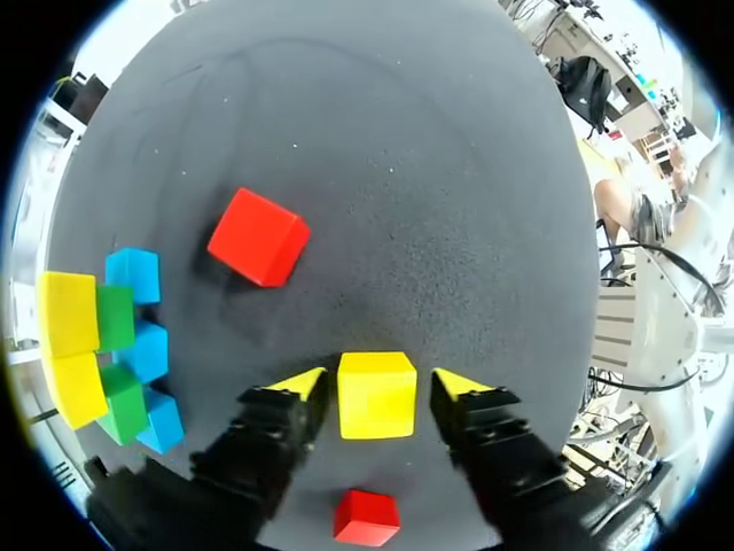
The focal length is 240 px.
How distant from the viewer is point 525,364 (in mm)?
122

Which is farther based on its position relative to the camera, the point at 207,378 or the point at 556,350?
the point at 556,350

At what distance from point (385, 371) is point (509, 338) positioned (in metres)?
0.081

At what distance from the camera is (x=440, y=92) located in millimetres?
125

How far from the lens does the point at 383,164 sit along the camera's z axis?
11.9 centimetres

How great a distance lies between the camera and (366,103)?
120 mm

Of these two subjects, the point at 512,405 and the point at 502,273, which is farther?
the point at 502,273

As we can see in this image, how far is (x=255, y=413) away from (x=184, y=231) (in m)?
0.112

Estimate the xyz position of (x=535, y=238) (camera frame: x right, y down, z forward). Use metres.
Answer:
(0.098, -0.026, 0.126)

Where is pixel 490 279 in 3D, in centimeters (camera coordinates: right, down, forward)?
(6.1, -0.1, 12.2)

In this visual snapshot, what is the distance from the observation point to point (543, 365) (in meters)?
0.124

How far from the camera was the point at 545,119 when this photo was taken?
0.443 feet

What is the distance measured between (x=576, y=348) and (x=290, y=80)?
27.8 cm

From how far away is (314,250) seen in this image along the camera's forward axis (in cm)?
11.3

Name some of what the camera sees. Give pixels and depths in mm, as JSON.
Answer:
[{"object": "loose yellow cube", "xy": [376, 395], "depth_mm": 84}]

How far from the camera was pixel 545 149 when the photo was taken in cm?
13.2

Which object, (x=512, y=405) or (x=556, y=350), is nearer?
(x=512, y=405)

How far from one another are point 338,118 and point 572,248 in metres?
0.178
